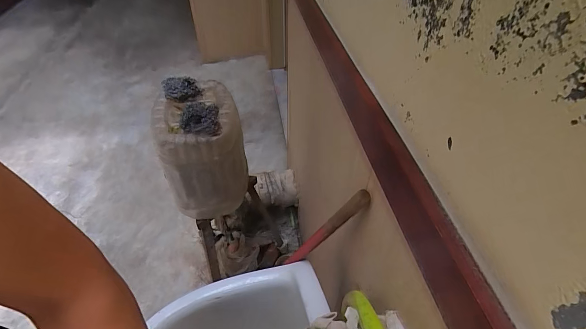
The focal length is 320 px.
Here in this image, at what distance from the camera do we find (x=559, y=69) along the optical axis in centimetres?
16.1

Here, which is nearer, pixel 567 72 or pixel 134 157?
pixel 567 72

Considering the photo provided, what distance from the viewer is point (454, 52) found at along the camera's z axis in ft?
0.798

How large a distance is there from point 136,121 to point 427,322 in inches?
68.22

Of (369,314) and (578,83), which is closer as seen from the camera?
(578,83)

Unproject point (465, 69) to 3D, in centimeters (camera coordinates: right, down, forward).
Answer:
(12.7, -7.0, 23.4)

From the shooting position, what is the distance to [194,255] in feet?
4.077

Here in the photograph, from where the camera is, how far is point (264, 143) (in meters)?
1.610

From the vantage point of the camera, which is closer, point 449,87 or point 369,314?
point 449,87

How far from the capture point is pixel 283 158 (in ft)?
5.075

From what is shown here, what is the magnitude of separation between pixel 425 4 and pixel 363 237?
0.321 metres

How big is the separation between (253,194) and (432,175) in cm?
70.2

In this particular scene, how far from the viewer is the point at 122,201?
1540 millimetres

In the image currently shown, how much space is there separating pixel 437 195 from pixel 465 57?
0.114m

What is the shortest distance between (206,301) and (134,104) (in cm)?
151.8

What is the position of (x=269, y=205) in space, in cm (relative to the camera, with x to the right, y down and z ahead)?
(-9.1, 16.0, 123.4)

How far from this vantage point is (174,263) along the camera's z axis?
125.7 cm

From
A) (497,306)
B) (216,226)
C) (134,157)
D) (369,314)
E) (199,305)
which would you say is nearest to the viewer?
(497,306)

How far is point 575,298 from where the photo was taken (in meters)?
0.165

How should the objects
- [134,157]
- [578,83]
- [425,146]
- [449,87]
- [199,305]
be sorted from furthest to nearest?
[134,157] > [199,305] > [425,146] > [449,87] > [578,83]

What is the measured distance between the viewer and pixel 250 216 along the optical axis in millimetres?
1238

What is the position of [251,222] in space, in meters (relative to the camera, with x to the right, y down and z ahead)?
(-0.162, 0.229, 1.247)

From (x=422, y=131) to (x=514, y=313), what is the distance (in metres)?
0.162
